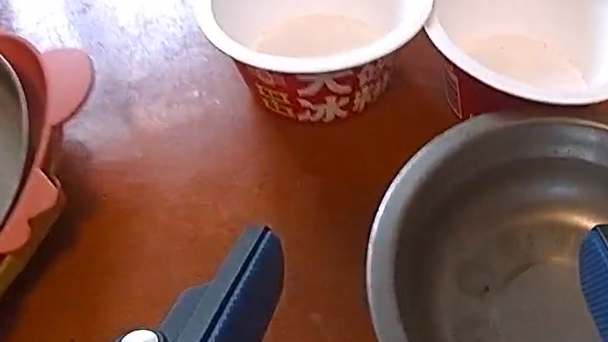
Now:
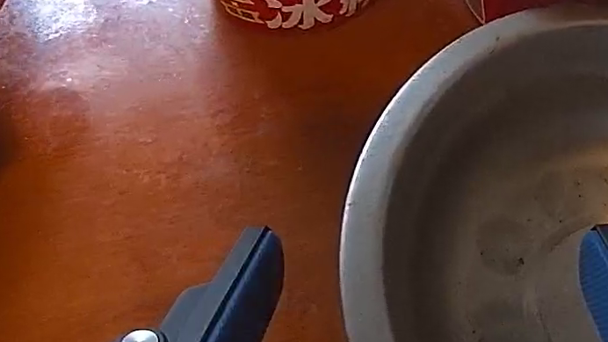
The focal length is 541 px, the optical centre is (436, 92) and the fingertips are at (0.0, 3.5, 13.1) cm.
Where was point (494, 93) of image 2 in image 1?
[468, 170]
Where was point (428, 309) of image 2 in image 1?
[423, 316]
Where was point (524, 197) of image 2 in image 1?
[489, 244]
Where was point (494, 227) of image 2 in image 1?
[467, 265]
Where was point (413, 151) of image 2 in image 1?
[412, 209]
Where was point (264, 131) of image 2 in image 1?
[299, 198]
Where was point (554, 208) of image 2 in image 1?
[512, 252]
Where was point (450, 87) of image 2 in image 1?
[438, 165]
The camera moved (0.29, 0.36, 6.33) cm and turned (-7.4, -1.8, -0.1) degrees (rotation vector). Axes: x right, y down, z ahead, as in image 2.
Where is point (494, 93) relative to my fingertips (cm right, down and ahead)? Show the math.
Same point in image 1: (468, 170)
Lens distortion: too large to triangulate
Depth by eye ≈ 13.5 cm
Right of the camera = (x - centre x) · depth / focal length = (494 - 436) · 13.5 / 541 = 1.4 cm
Down from the camera = (y - centre y) · depth / focal length = (93 - 92) · 13.5 / 541 = 0.0 cm
Offset = (right, down, depth) - fingertips = (1.4, 0.0, 13.5) - (0.0, 3.5, 13.1) = (1.4, -3.5, 0.4) cm
Is that point where the fingertips would close? no
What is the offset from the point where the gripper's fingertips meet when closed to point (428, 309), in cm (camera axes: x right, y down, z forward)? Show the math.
Same point in image 1: (423, 316)
Lens distortion: too large to triangulate
Depth by eye ≈ 11.5 cm
Right of the camera ≈ -0.2 cm
Down from the camera ≈ 4.9 cm
Offset = (right, down, depth) - fingertips = (-0.2, 4.9, 11.5) - (0.0, 3.5, 13.1) = (-0.2, 1.4, -1.6) cm
Is that point where the fingertips would close? yes
